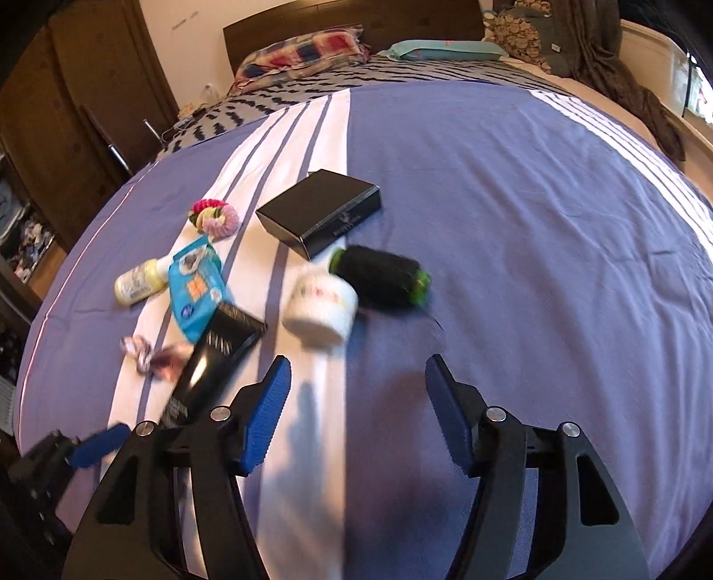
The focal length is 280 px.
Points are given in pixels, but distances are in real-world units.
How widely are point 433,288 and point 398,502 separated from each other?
0.112 meters

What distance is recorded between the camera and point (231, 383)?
14.2 centimetres

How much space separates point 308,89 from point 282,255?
81.5 cm

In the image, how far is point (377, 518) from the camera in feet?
0.284

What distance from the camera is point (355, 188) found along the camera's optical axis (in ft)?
0.623

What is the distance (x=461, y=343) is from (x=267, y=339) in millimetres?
108

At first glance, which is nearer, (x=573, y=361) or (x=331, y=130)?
(x=573, y=361)

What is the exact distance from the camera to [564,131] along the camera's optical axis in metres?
0.285

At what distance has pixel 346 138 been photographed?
1.025 ft

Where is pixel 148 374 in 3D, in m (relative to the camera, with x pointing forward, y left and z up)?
(0.157, 0.156, -0.061)

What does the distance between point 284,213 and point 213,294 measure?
7.7 centimetres

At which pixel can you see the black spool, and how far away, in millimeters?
(378, 276), 139 millimeters

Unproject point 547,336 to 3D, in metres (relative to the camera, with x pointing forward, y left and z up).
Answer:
(0.118, -0.100, -0.022)

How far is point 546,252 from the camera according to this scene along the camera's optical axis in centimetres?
14.9

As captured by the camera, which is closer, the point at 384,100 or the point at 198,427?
the point at 198,427

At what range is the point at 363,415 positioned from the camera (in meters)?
0.118

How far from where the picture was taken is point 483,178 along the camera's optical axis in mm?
210

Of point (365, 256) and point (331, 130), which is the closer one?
point (365, 256)

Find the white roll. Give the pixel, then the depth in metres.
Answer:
(321,308), 0.124 metres
